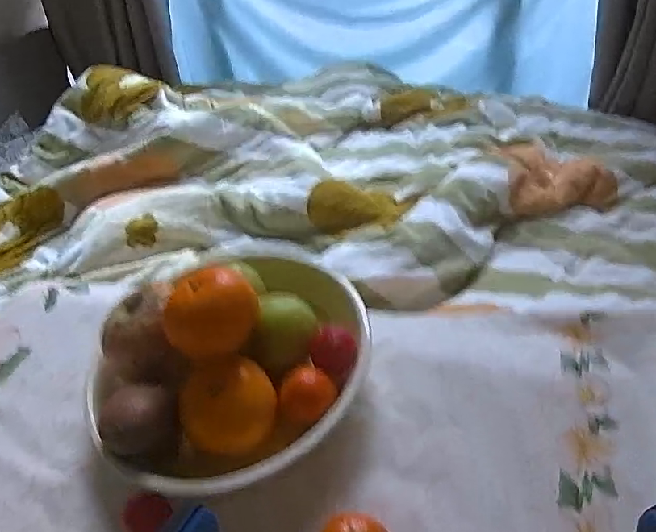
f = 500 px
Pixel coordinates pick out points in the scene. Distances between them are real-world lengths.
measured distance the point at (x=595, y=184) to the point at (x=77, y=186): 101.5 cm
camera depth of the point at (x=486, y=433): 27.3 cm
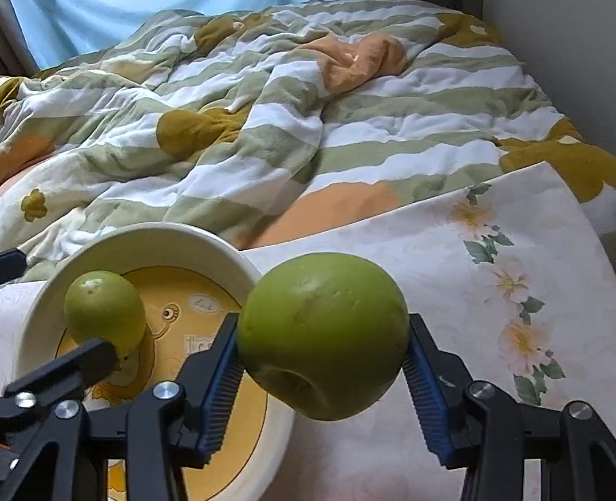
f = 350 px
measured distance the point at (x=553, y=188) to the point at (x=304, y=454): 25.5 cm
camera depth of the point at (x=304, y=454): 16.8 cm
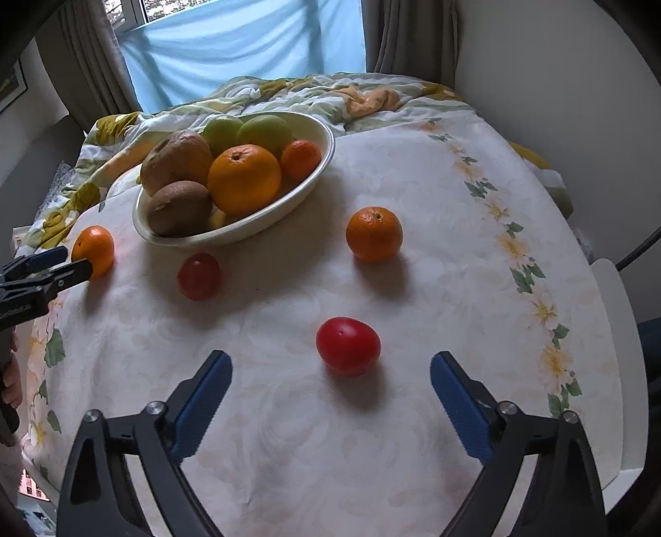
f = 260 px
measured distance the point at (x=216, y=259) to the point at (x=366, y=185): 14.0 cm
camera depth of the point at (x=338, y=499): 9.5 cm
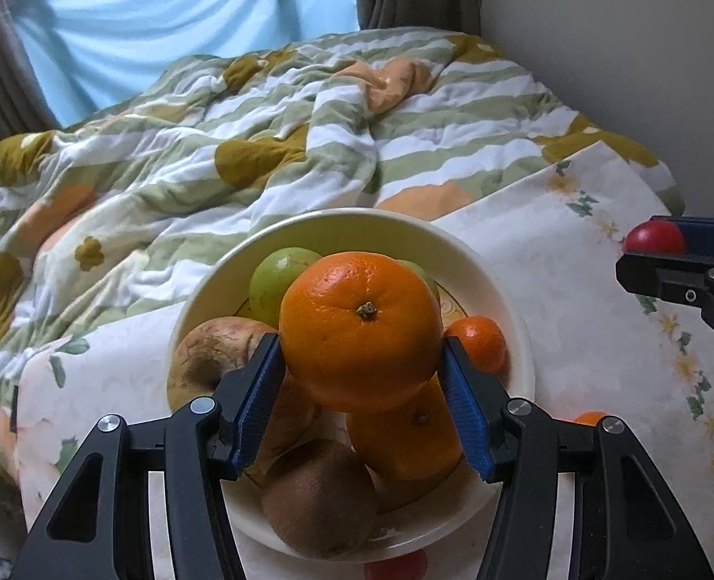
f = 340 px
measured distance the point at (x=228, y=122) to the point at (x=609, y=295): 78.8 cm
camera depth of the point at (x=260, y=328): 14.3 cm
